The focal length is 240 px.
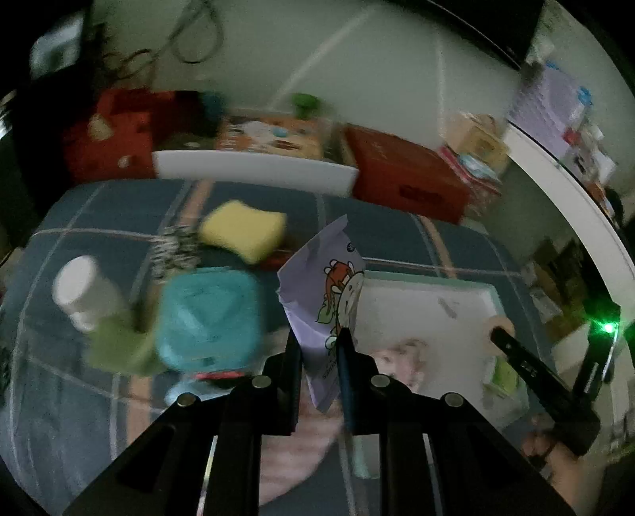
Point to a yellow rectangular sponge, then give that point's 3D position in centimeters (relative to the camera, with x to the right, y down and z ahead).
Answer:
(243, 231), at (-8.7, -5.0, 27.9)

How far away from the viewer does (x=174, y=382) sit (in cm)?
19.5

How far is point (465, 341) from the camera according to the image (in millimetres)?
301

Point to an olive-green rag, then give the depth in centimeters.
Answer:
[119,349], 15.0 centimeters

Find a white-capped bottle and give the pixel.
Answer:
[85, 292]

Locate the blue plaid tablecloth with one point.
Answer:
(99, 222)

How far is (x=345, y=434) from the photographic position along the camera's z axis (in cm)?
20.5

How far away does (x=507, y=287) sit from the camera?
0.41m

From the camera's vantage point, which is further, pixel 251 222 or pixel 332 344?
pixel 251 222

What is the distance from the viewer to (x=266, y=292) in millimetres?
282

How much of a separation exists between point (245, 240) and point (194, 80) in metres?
0.57

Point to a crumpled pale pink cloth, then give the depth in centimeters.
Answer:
(401, 357), 22.6 centimeters

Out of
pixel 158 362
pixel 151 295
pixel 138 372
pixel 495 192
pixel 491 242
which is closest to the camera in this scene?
pixel 138 372

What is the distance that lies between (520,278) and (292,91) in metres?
0.78

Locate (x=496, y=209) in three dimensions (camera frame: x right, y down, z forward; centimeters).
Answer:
(85.9, -30.5, 90.3)

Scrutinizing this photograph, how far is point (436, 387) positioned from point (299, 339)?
0.24 m

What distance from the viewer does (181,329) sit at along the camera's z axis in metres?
0.15

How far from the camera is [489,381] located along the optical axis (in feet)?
0.82

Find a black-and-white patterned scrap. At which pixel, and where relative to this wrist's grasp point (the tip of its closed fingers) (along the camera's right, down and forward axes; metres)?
[174,252], offset (-0.162, -0.059, 0.116)

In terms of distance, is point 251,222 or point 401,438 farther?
point 251,222

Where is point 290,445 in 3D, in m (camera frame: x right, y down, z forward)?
(-0.023, 0.152, 0.177)

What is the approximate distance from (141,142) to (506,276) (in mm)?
813

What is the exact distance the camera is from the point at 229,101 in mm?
538
